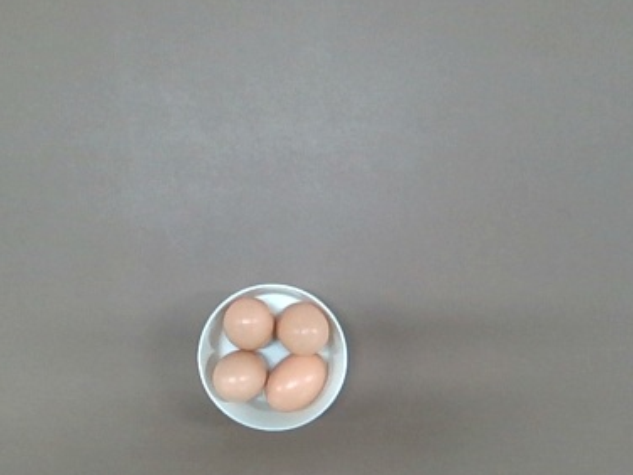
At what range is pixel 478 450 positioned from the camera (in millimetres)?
570

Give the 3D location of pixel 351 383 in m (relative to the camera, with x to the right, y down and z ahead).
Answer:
(0.030, 0.127, 0.563)

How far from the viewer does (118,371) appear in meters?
0.555

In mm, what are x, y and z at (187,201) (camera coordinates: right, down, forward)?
(-110, -30, 552)

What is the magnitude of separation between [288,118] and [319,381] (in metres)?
0.219

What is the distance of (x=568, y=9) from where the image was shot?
56.0 centimetres

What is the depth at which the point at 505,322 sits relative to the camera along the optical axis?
567mm

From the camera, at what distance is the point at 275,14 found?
0.550 metres

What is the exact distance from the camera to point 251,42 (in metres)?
0.550

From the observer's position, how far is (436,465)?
569 mm

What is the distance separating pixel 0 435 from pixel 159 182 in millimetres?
267

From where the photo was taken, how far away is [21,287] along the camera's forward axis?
549mm

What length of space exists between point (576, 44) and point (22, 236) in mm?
493

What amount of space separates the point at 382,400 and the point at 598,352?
19.0 centimetres

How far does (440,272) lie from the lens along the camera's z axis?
56.3cm

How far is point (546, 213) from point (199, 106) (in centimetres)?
30.5

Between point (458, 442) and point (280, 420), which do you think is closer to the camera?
point (280, 420)

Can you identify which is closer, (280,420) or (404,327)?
(280,420)

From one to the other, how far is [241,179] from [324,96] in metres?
0.097

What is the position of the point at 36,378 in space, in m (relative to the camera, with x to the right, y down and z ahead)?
(-0.248, 0.124, 0.552)
